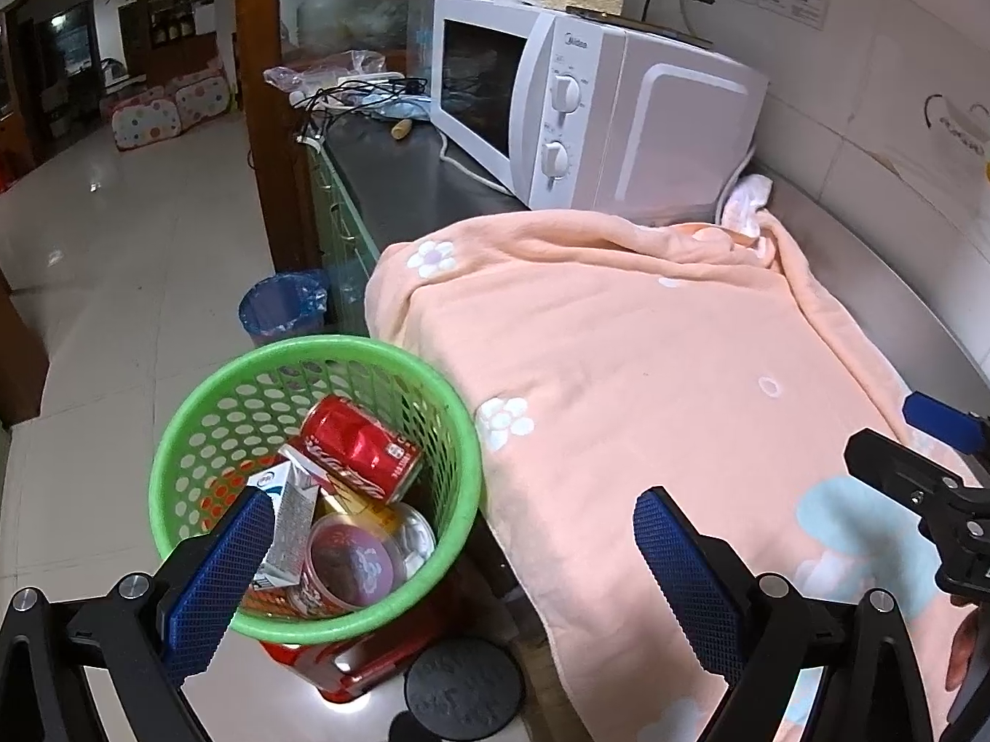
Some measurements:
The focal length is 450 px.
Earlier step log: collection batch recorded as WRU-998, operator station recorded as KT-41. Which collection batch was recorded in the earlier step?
WRU-998
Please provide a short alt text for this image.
A gripper is positioned near a green basket of discarded packaging beside a surface draped with a peach floral cloth.
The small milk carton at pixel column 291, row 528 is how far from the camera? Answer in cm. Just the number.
34
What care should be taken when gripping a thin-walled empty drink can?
Grip it gently to avoid crushing.
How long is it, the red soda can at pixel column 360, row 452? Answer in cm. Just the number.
11
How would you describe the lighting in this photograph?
Bright indoor lighting with some floor reflections.
